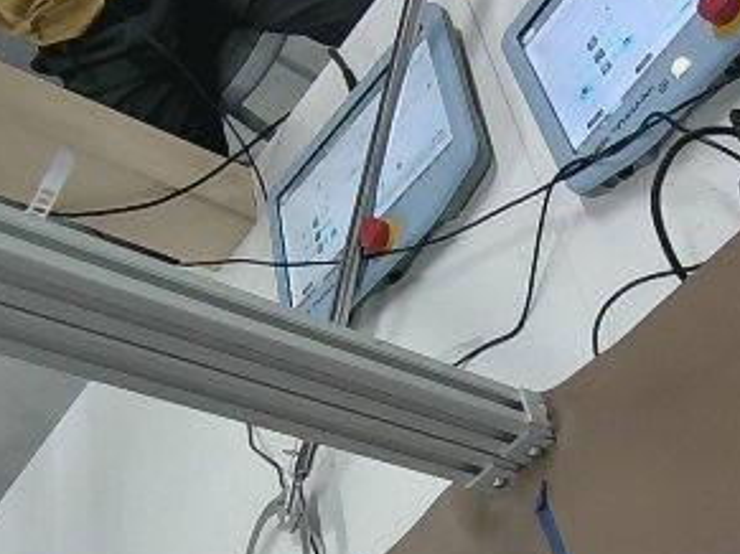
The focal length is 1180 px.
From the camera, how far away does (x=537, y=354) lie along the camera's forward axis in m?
0.885

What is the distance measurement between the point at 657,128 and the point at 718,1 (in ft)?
0.302

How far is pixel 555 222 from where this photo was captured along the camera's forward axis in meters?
0.916

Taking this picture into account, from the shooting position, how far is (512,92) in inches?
40.43

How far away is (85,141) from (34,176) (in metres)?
0.064

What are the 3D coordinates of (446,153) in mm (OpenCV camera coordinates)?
(66, -106, 1026)

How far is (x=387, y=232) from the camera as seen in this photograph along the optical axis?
1047 mm

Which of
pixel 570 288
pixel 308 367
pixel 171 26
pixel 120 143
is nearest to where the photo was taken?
pixel 308 367

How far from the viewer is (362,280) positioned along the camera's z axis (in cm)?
107.2

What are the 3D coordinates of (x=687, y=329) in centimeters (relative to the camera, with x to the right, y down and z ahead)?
(17.1, 2.7, 62.1)

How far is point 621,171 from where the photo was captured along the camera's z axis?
0.834m

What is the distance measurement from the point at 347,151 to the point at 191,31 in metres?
0.543

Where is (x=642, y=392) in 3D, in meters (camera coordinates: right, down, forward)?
(0.149, 0.063, 0.634)

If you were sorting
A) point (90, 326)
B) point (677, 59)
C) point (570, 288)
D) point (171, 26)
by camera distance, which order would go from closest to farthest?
point (90, 326) < point (677, 59) < point (570, 288) < point (171, 26)

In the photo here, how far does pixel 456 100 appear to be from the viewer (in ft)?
3.391

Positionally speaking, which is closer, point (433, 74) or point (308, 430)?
point (308, 430)

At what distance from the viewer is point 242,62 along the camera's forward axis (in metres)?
1.669

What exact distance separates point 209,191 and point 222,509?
1.151ft

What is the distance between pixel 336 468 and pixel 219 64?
0.793m

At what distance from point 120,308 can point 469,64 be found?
0.626 metres

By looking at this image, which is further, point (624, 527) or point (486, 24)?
point (486, 24)

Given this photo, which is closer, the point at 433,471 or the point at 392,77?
the point at 433,471

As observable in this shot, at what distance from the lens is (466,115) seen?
1017mm
